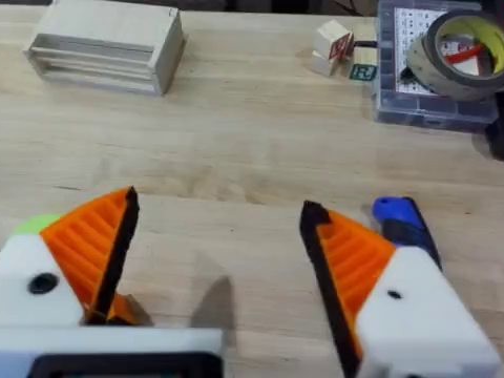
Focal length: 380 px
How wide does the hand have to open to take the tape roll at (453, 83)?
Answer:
Maybe 11.0 cm.
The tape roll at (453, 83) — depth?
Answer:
Maybe 42.0 cm.
